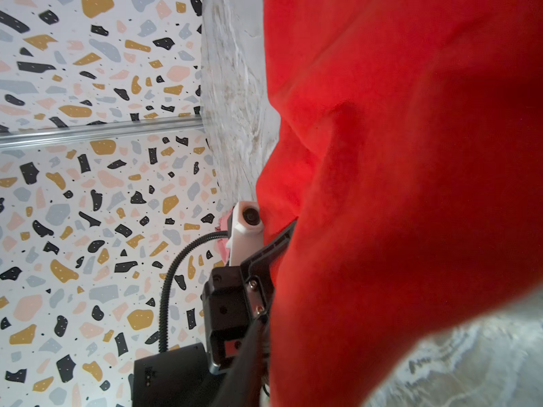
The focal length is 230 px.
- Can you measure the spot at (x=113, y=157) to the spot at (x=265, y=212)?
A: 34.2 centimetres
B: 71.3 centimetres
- B
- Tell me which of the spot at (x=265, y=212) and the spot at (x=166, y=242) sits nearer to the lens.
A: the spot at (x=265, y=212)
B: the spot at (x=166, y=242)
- A
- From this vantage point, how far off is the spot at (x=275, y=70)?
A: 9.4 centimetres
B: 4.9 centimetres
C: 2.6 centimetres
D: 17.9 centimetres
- D
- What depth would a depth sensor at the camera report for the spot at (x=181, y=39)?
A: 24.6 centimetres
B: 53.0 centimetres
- B
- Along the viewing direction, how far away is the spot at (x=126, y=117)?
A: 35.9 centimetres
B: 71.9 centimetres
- B
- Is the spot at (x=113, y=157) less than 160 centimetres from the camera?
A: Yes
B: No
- A
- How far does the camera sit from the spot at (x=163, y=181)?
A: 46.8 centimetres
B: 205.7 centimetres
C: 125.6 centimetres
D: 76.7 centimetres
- D
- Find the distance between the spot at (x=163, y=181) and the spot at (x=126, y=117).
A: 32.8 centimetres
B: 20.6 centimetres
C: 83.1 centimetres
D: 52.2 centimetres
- B
